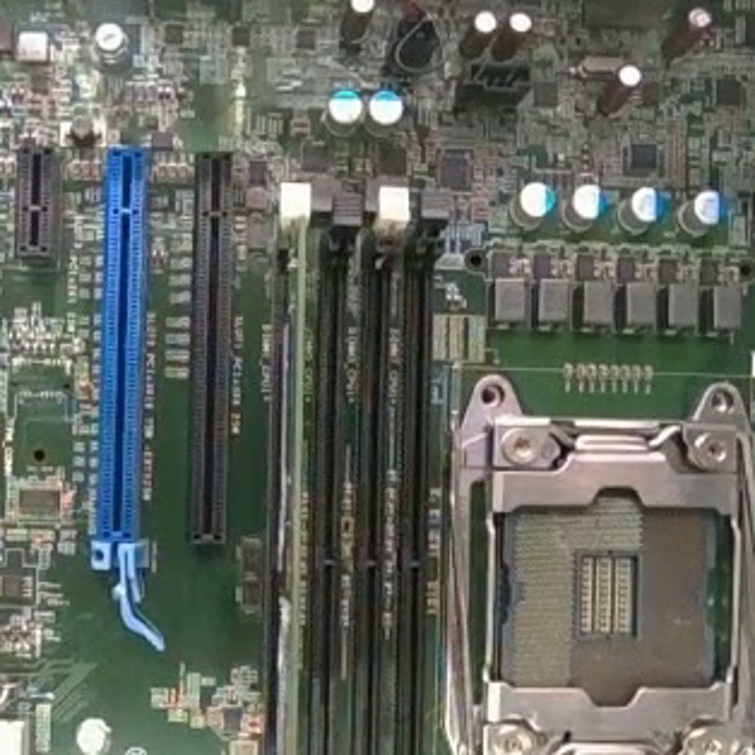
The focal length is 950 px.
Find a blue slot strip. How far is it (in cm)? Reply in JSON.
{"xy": [123, 347], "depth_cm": 22.0}
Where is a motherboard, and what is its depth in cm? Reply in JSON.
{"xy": [260, 532], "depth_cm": 22.6}
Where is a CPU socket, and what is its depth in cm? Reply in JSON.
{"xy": [614, 648], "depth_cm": 22.6}
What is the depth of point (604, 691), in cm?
22.5
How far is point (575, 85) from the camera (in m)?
0.23
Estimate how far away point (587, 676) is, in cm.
22.5
